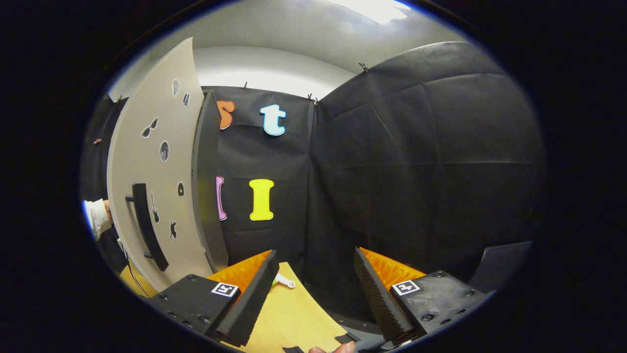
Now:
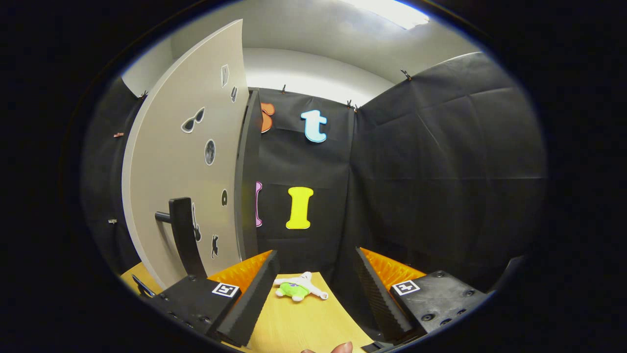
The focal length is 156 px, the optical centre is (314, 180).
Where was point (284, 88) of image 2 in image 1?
[245, 85]
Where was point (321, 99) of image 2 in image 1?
[281, 93]
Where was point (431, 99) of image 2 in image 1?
[385, 89]
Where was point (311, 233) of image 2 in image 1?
[275, 224]
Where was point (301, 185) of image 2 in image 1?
[262, 177]
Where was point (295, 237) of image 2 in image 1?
[260, 228]
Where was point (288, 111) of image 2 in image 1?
[248, 106]
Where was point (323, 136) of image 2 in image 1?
[282, 129]
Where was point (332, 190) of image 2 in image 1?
[293, 181]
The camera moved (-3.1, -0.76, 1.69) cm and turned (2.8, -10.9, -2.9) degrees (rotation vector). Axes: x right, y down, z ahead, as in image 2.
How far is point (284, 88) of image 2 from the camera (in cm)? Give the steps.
Same point in image 1: (245, 85)
Lens distortion: too large to triangulate
Depth by eye ≈ 44.2 cm
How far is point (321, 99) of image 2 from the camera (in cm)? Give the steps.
Same point in image 1: (281, 93)
Lens distortion: too large to triangulate
Depth by eye ≈ 48.7 cm
